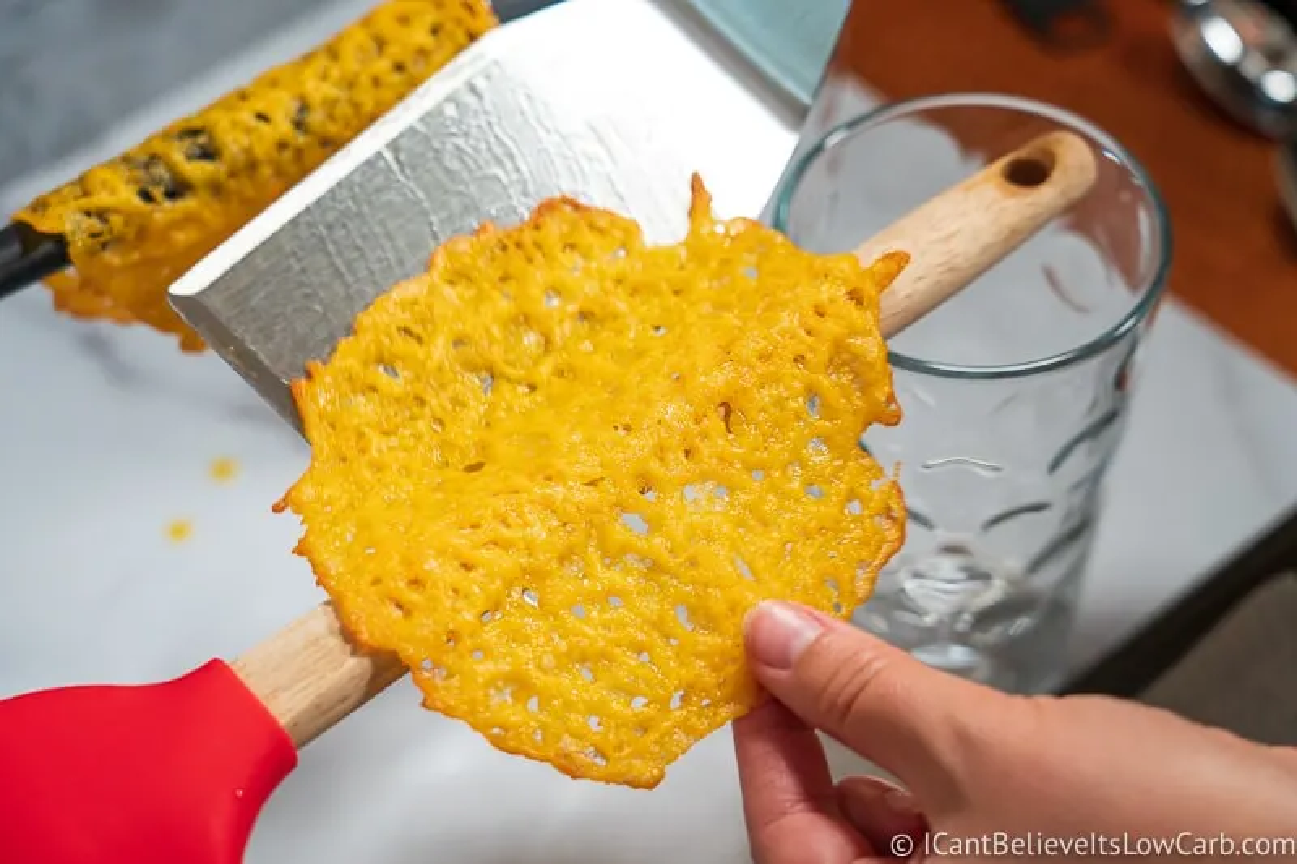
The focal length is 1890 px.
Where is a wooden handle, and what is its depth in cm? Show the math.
Location: (928, 281)
Edge pixels: (266, 702), (1090, 151)
Size in pixels = √((1090 - 266)² + (702 - 151)²) = 991 px
Physical size ≈ 18.4 cm
Depth = focal length · physical size / size in pixels = 1890 · 18.4 / 991 = 35.1 cm
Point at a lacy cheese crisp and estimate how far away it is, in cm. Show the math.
Location: (597, 475)
Edge pixels: (339, 607), (903, 261)
Size in pixels = √((903 - 339)² + (607 - 261)²) = 662 px
Physical size ≈ 11.6 cm
Depth = focal length · physical size / size in pixels = 1890 · 11.6 / 662 = 33.1 cm
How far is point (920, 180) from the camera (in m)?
0.441
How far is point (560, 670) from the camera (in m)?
0.317
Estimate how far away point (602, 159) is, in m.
0.395
